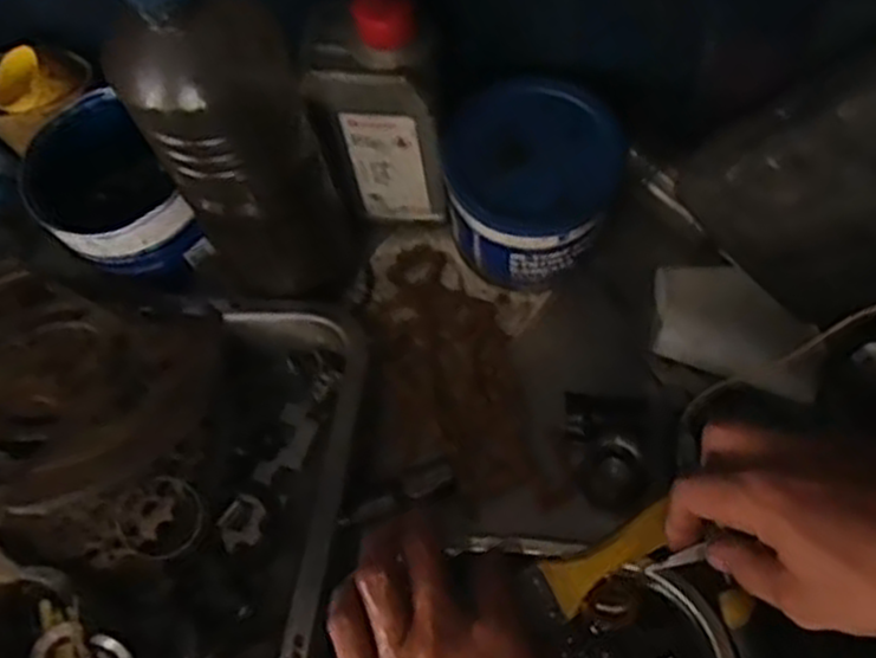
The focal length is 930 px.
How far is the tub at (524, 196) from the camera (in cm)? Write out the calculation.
Edges: (535, 77), (535, 288)
Physical size ≈ 13.2 cm
Size in pixels = 288 − 77 = 211 px
Distance from the camera = focal length × physical size / size in pixels = 930 × 13.2 / 211 = 58.2 cm
